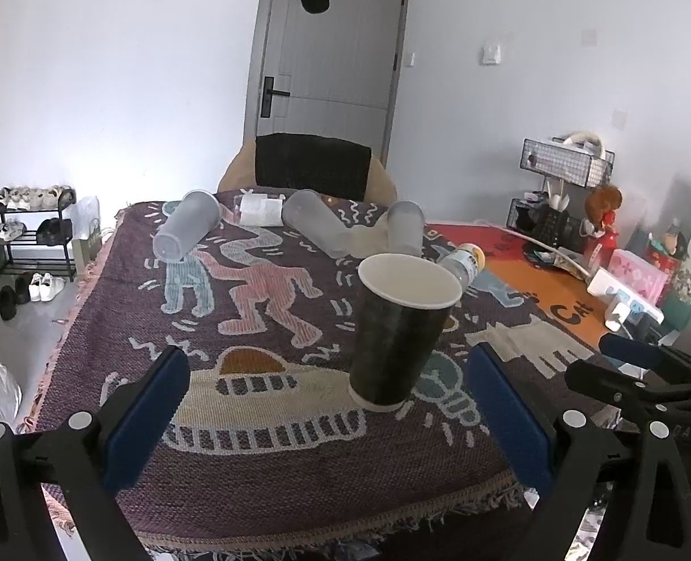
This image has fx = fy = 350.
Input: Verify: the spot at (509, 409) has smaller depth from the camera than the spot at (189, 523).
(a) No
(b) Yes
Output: b
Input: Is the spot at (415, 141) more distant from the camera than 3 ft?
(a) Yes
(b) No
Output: a
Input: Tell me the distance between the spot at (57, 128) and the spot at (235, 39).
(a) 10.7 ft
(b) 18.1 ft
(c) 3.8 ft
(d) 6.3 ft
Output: c
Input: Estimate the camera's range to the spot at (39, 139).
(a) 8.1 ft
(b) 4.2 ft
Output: b
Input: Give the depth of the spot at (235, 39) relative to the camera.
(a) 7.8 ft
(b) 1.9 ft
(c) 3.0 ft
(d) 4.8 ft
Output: d
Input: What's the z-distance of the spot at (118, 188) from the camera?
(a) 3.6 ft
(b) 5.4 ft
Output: b
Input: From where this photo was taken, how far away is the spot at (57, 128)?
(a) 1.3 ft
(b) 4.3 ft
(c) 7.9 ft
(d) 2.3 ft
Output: b
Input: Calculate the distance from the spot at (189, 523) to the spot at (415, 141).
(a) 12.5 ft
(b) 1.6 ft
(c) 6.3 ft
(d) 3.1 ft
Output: c
